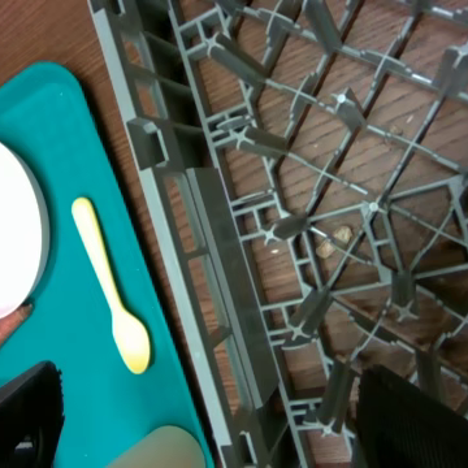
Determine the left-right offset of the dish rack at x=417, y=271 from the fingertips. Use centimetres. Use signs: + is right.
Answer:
+13.1
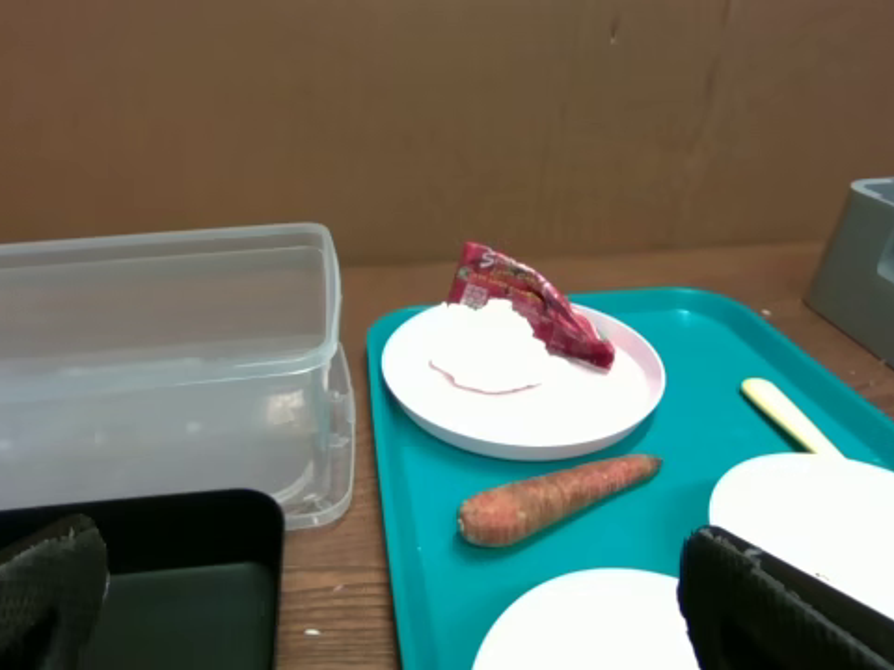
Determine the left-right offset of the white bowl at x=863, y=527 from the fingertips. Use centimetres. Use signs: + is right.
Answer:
+21.2
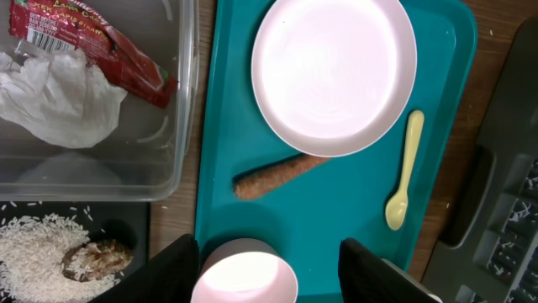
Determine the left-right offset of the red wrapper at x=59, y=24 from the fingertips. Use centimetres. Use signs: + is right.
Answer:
-17.5
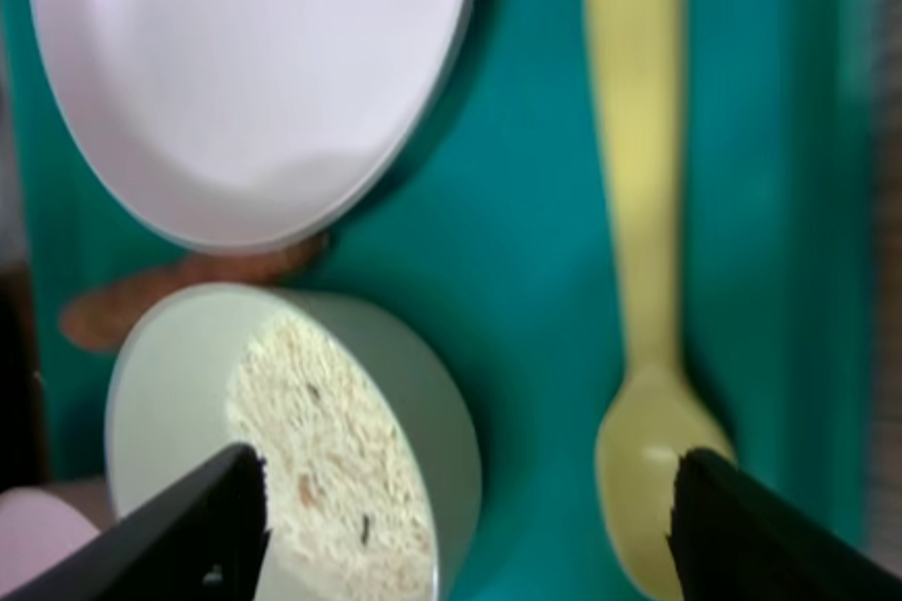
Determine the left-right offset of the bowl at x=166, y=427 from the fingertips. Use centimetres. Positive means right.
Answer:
-9.8
